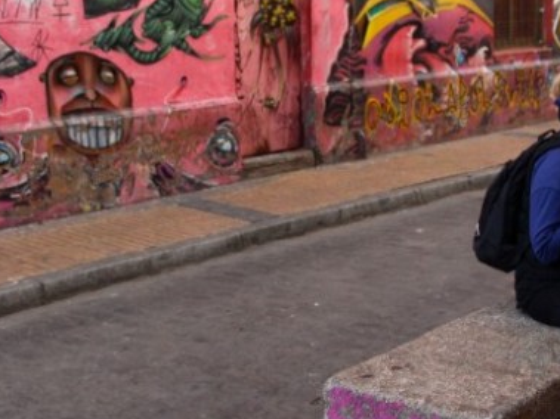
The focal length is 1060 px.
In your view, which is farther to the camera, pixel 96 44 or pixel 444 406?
pixel 96 44

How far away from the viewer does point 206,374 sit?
18.1 ft

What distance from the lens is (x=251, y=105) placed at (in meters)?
10.8

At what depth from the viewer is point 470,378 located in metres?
3.43

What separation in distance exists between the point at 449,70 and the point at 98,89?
553cm

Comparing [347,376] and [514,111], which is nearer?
[347,376]

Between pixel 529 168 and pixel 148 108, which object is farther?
pixel 148 108

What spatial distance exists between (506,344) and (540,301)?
11.2 inches

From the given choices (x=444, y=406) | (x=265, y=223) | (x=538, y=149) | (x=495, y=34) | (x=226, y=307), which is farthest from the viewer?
(x=495, y=34)

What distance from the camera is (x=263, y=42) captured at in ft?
35.9

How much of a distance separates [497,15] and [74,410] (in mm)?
10767

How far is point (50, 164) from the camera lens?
342 inches

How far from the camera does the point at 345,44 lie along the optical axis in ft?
38.1

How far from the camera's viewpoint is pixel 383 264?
780cm

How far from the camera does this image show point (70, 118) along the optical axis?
28.9ft

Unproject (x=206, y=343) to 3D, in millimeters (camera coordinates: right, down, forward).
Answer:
(-422, 760, 6043)

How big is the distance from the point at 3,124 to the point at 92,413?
3.98m

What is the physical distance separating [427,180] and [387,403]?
742 cm

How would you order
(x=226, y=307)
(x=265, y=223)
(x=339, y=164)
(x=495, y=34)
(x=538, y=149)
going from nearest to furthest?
(x=538, y=149) < (x=226, y=307) < (x=265, y=223) < (x=339, y=164) < (x=495, y=34)

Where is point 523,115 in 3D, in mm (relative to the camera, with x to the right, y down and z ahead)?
(3355, -1296, 14658)

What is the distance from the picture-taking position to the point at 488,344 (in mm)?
3803

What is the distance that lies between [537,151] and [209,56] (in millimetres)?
6443

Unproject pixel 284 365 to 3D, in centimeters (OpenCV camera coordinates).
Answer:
(2, 82, 563)
